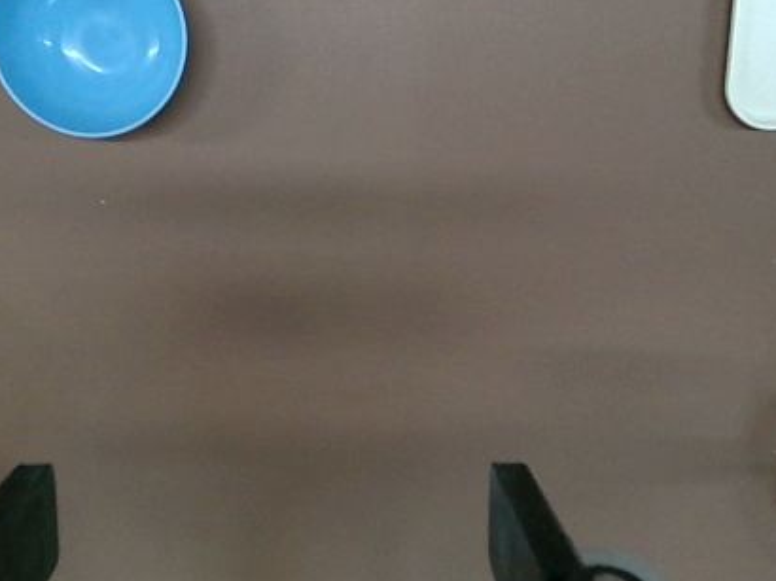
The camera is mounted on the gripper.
gripper approach offset of the blue bowl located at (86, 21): 38.1 centimeters.
wrist frame vert delta from the gripper axis to the blue bowl: Up 16.0 centimeters.
the blue bowl left-right relation to gripper: Left.
